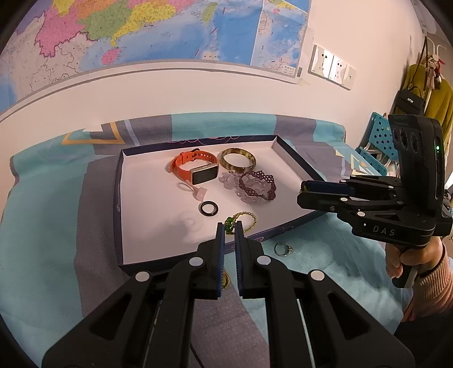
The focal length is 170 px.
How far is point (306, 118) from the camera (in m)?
0.47
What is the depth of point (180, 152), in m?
0.28
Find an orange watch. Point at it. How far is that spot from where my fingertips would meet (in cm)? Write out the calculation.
Where the fingertips would meet: pixel (227, 228), depth ≈ 13.1 cm
Orange watch: pixel (197, 175), depth ≈ 23.6 cm
Ahead = object depth - fingertip depth = 23.6 - 13.1 = 10.5 cm
Right of the fingertips ≈ -4.2 cm
Down from the fingertips ≈ -4.5 cm
Straight-line distance = √(ahead² + right² + down²) = √(10.5² + (-4.2)² + (-4.5)²) = 12.2 cm
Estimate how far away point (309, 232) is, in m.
0.21
